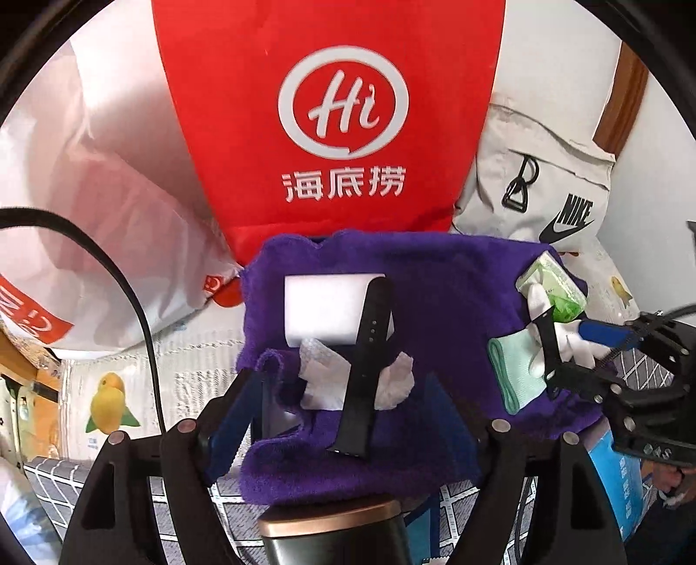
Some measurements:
dist the purple towel located at (456, 304) to the black watch strap located at (367, 370):
12 centimeters
sensor-to-point (299, 264) distance:
22 centimeters
measured distance the white sponge located at (326, 304) to point (376, 399):
8 centimeters
point (167, 114) to the bronze-rimmed container located at (330, 527) straight line:
35 centimeters
the purple towel located at (456, 304) observed depth:
24 centimeters
the black watch strap located at (367, 370) distance from viewpoint:
18 centimeters
